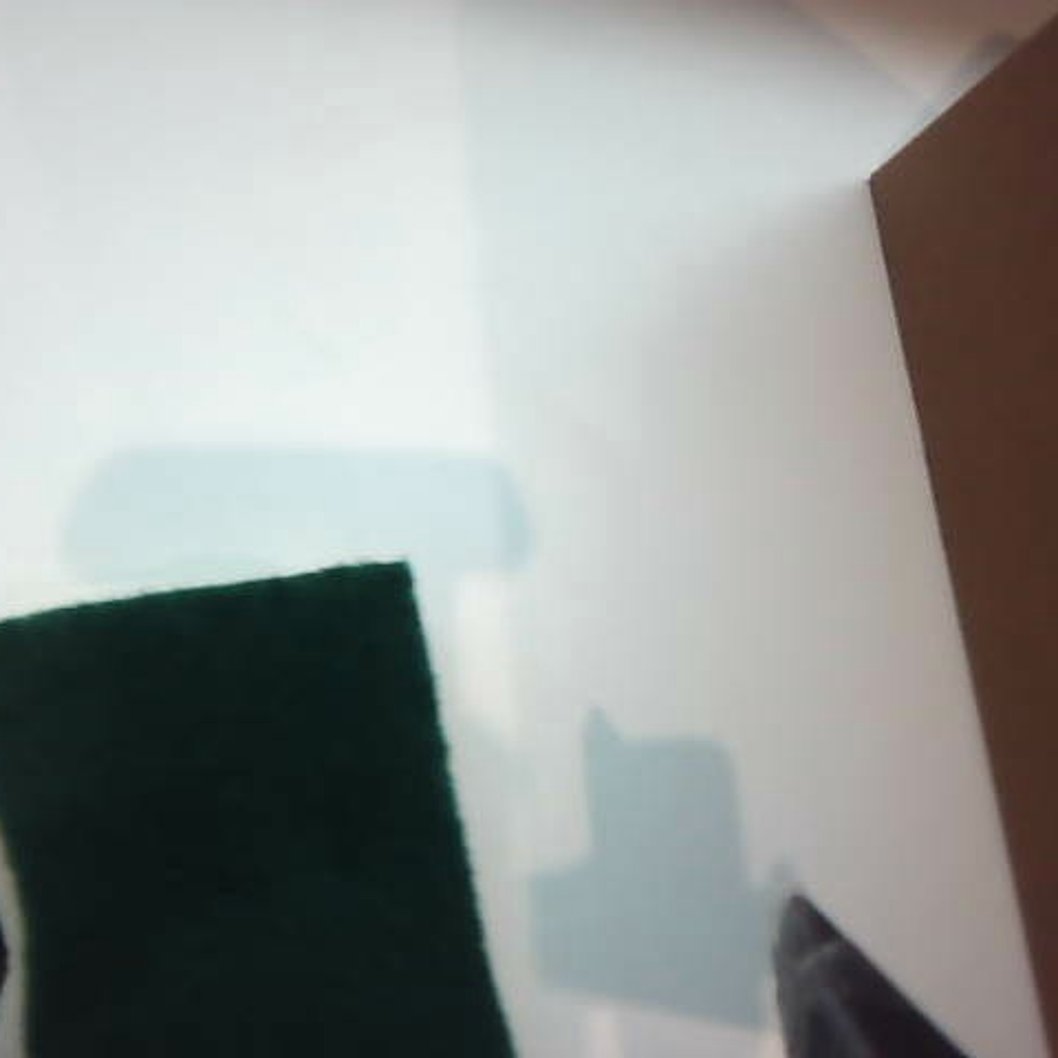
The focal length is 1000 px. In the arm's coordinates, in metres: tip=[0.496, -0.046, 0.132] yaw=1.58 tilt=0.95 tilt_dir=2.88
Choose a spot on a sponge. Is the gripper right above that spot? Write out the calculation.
Sponge: pixel (217, 776)
Spot straight below the gripper: (277, 935)
Offset right in the picture ≈ -0.012 m
Offset up in the picture ≈ 0.021 m
Picture right, in the arm's axes = (cos(yaw), sin(yaw)) = (cos(1.58), sin(1.58)) = (-0.009, 1.000)
Picture up, in the arm's axes = (-sin(yaw), cos(yaw)) = (-1.000, -0.009)
Move = offset right * picture right + offset up * picture up = -0.012 * (-0.009, 1.000) + 0.021 * (-1.000, -0.009) = (-0.021, -0.012) m
New position = tip + move = (0.496, -0.046) + (-0.021, -0.012) = (0.475, -0.058) m
Length of the move = sqrt((-0.021)^2 + (-0.012)^2) = 0.024 m
Lined up (within 0.02 m)? 0.024 >= 0.02, so no
